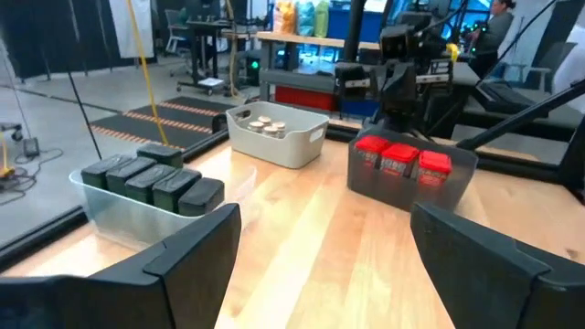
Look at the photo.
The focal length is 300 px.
Q: I'm curious, is the dark bin located at <458, 178> narrower than 300 millimeters? True or false?
A: true
Q: To end up at the white bin located at <297, 145>, should the dark bin located at <458, 178> be nudged left or right?
A: left
Q: Is the white bin located at <297, 145> narrow enough to be grasped by fingers that can open only to 400 millimeters? True or false?
A: true
